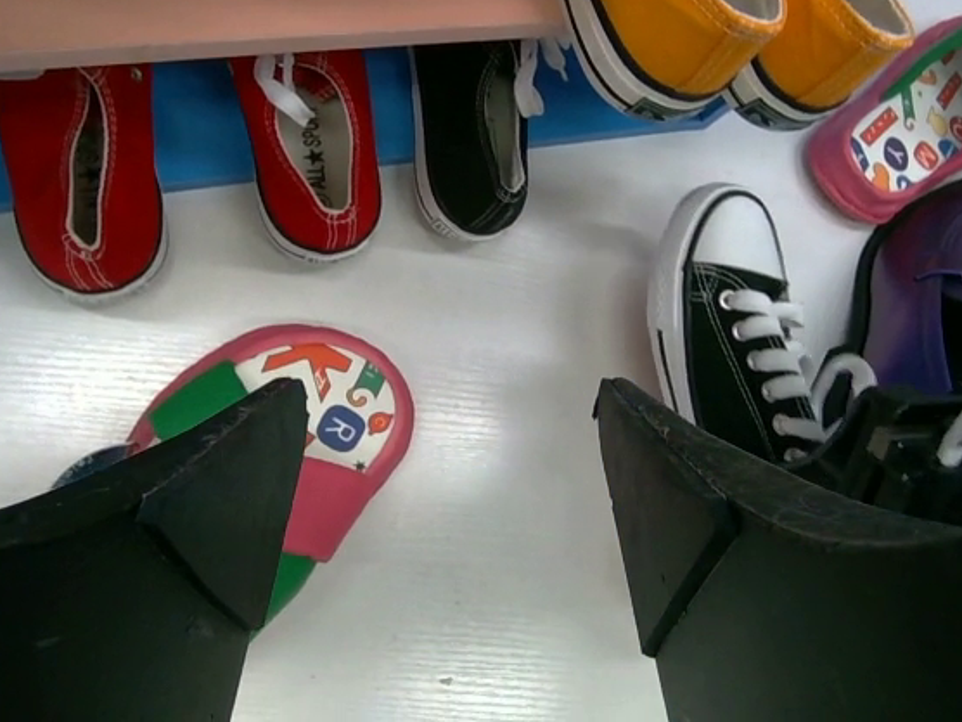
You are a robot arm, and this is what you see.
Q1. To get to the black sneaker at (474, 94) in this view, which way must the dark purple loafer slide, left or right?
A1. left

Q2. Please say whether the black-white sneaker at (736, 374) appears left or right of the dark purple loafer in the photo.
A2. left

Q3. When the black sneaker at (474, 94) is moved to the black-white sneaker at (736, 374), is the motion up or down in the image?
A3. down

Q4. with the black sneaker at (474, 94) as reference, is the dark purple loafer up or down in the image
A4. down

